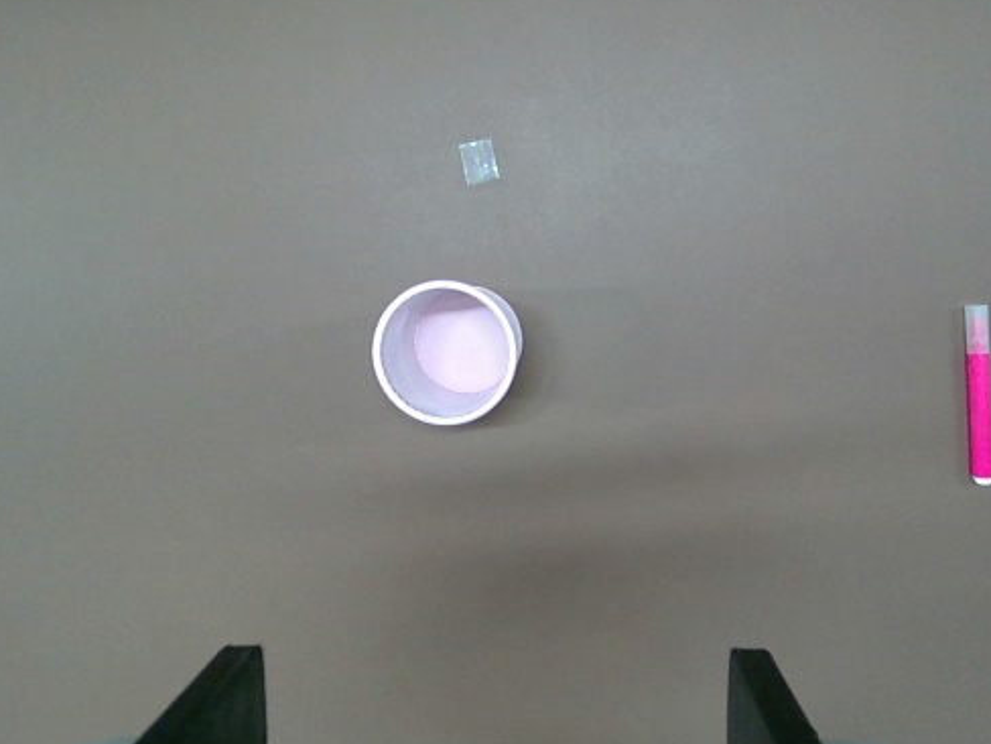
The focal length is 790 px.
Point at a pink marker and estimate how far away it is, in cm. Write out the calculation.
Pixel: (981, 431)
Opposite edges: (977, 305), (984, 484)
Size in pixels = √((984 - 977)² + (484 - 305)²) = 179 px
Actual size ≈ 13.0 cm
Distance from the camera = focal length × actual size / size in pixels = 790 × 13.0 / 179 = 57.4 cm
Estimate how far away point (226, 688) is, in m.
0.13
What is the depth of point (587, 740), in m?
0.61
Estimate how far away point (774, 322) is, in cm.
57.2
